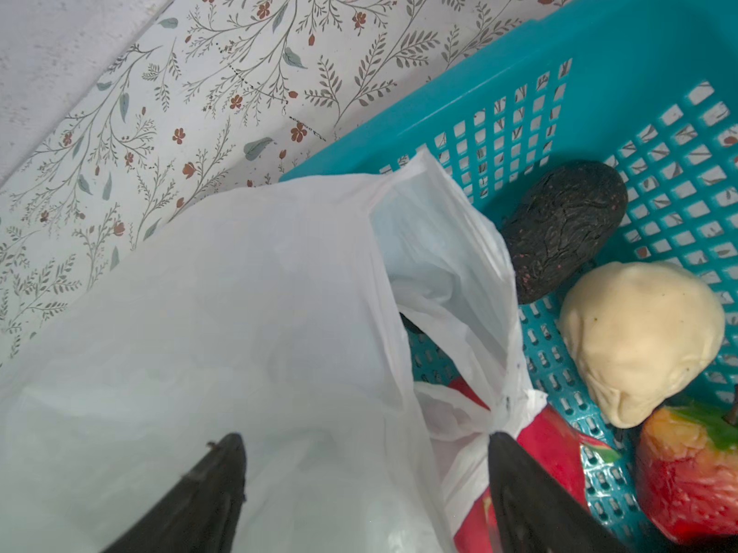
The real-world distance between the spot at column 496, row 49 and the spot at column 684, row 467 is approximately 0.218 m.
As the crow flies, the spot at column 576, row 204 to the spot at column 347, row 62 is 0.225 m.
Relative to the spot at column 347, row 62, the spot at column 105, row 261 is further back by 0.064 m.
